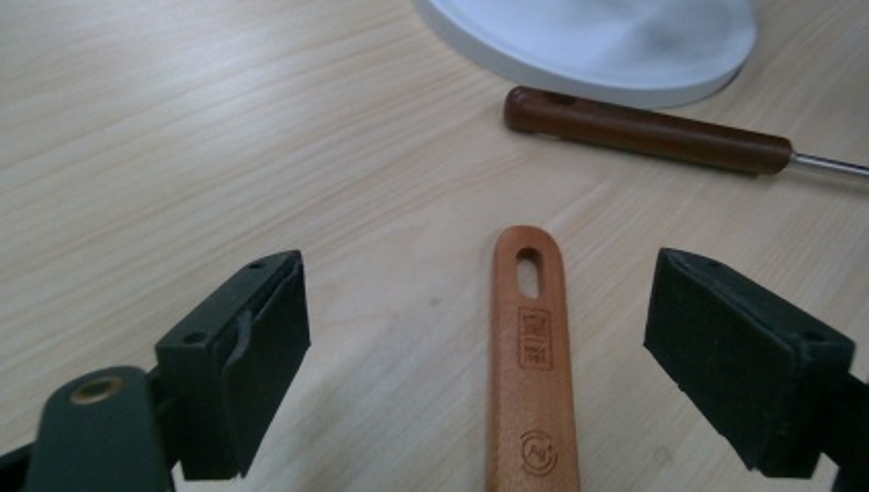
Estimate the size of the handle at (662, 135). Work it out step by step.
Real span ≈ 12.9 cm
Endpoints: (504, 105), (788, 159)
Span in the image = √((788 - 504)² + (159 - 105)²) = 289 px
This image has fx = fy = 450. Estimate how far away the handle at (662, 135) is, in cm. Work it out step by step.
Depth = focal length × real span / span in the image = 450 × 12.9 / 289 = 20.1 cm
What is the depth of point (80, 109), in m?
0.177
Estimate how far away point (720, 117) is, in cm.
22.7
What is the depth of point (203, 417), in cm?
6.4
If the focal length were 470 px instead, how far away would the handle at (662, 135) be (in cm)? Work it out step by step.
Depth = focal length × real span / span in the image = 470 × 12.9 / 289 = 21.0 cm
